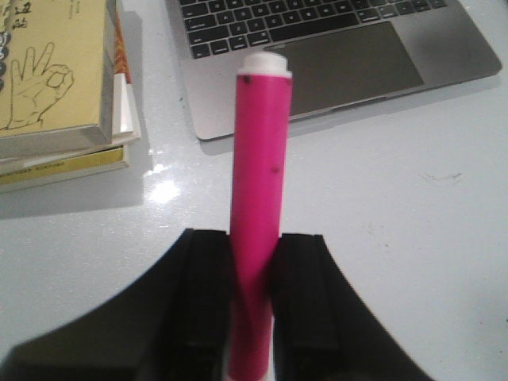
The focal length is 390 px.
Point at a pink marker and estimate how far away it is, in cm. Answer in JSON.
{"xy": [263, 79], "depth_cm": 9.6}
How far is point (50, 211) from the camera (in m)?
0.327
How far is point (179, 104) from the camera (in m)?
0.374
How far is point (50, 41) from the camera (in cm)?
31.8
